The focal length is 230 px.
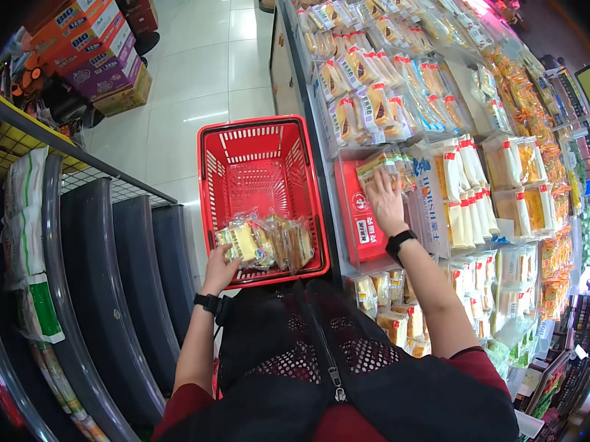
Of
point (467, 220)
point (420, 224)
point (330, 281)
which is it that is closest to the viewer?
point (467, 220)

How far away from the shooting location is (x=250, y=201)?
34.26 inches

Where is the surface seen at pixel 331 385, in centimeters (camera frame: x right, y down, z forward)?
(3.3, 14.9, 16.4)

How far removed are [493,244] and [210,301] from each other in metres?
0.741

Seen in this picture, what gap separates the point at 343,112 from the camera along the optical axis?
51.8 cm

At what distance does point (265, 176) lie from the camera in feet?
2.860

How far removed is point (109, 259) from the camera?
1.713ft

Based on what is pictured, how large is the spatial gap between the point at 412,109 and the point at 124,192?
105.5cm

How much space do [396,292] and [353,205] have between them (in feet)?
0.831

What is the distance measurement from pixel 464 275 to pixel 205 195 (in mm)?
713

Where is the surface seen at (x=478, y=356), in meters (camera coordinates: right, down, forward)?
(0.227, 0.165, 0.171)

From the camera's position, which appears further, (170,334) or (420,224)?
(170,334)

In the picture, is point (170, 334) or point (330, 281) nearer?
point (330, 281)

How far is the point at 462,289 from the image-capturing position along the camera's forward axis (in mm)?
419

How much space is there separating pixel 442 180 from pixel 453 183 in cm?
2.9

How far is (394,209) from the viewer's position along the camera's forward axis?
46.2 centimetres

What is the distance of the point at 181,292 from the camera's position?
108.4cm

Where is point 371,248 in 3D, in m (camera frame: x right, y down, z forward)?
(0.208, 0.075, 0.589)

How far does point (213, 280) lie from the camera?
17.53 inches

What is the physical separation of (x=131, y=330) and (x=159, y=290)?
1.037 ft

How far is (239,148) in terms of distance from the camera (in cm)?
76.4

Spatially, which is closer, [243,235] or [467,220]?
[467,220]

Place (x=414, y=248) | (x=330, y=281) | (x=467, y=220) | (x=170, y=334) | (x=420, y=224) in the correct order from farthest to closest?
1. (x=170, y=334)
2. (x=330, y=281)
3. (x=420, y=224)
4. (x=467, y=220)
5. (x=414, y=248)
